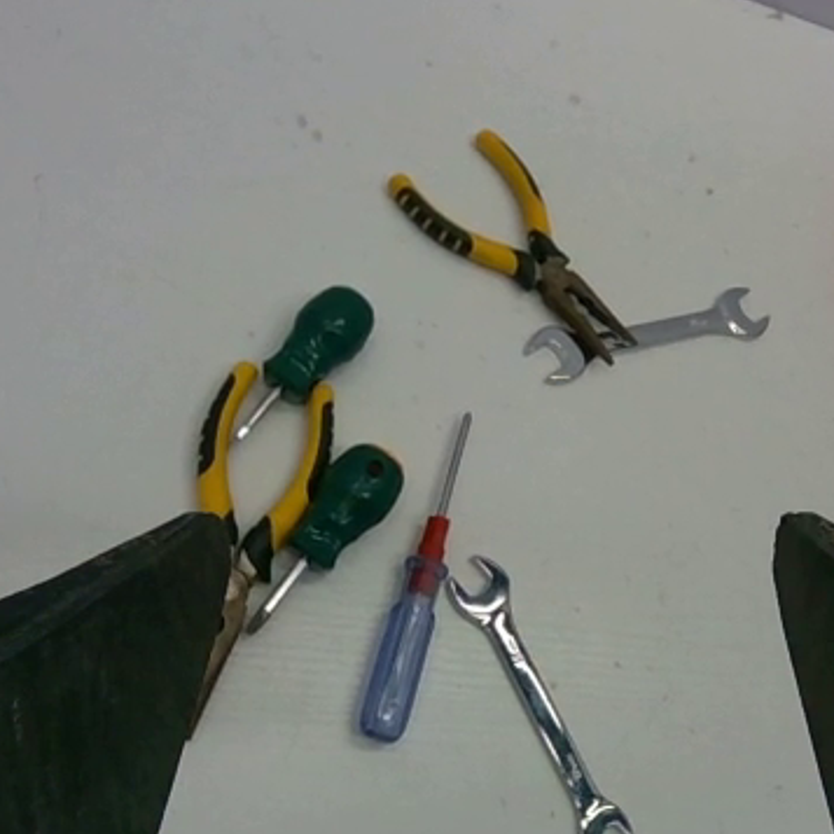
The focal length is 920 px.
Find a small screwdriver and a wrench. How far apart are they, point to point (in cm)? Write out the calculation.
Small screwdriver: pixel (412, 617), depth: about 39.9 cm
Wrench: pixel (484, 606), depth: about 42.5 cm
Gap across the image: about 3.0 cm
Depth gap = 42.5 - 39.9 = 2.6 cm
Straight-line distance = sqrt(gap across the image^2 + depth gap^2) = sqrt(3.0^2 + 2.6^2) = 4.0 cm
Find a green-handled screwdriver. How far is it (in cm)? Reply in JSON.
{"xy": [365, 477], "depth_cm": 39.9}
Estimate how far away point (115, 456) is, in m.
0.389
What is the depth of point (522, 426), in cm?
47.4
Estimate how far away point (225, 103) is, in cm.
48.0
